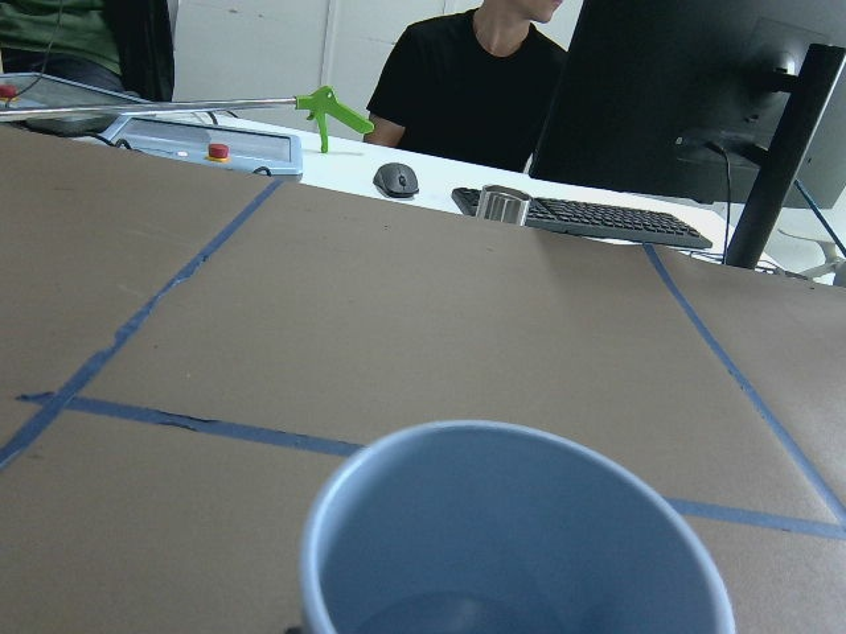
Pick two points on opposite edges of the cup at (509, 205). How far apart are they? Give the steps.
True size ≈ 5.7 cm
Opposite edges: (479, 200), (528, 209)
Size in the image = √((528 - 479)² + (209 - 200)²) = 50 px
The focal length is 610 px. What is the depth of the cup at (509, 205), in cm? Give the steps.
Depth = focal length × true size / size in the image = 610 × 5.7 / 50 = 69.5 cm
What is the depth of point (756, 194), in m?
0.720
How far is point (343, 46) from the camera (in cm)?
232.6
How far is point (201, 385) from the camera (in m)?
0.320
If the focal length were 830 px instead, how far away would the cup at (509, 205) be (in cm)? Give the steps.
Depth = focal length × true size / size in the image = 830 × 5.7 / 50 = 94.6 cm
